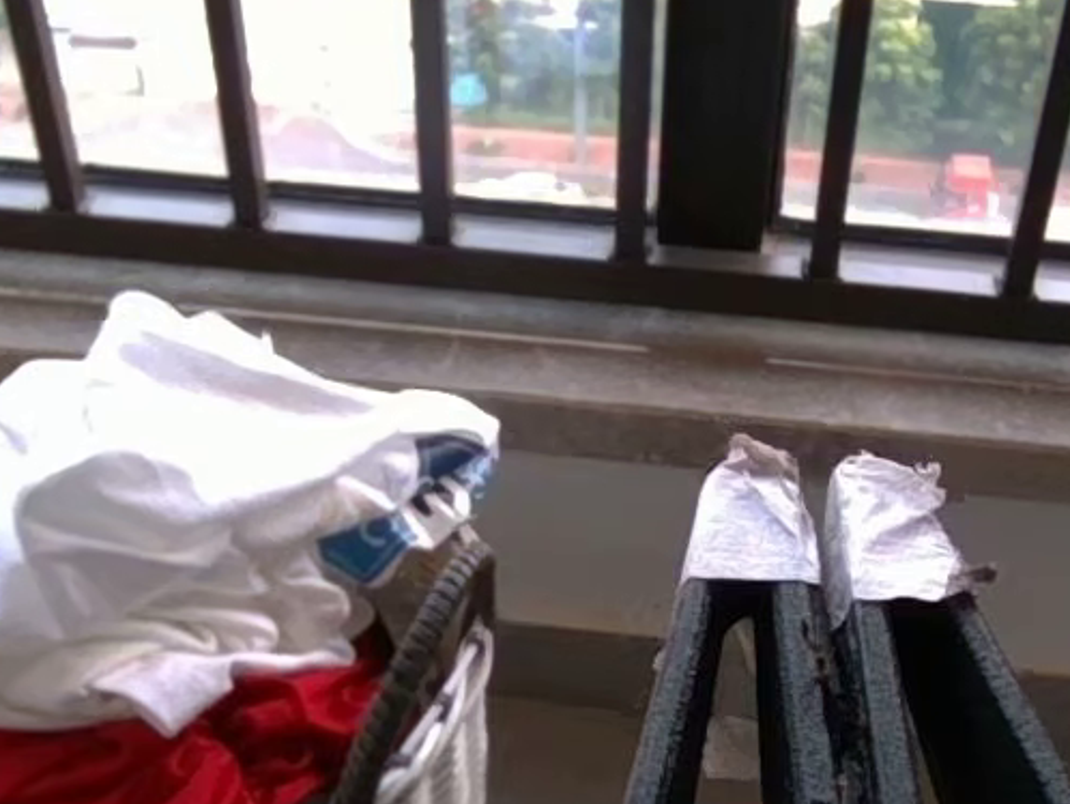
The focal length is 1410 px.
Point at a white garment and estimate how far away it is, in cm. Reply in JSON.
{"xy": [82, 568], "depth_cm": 51.0}
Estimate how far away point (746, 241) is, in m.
0.967
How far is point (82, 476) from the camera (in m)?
0.505
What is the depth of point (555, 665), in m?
1.081
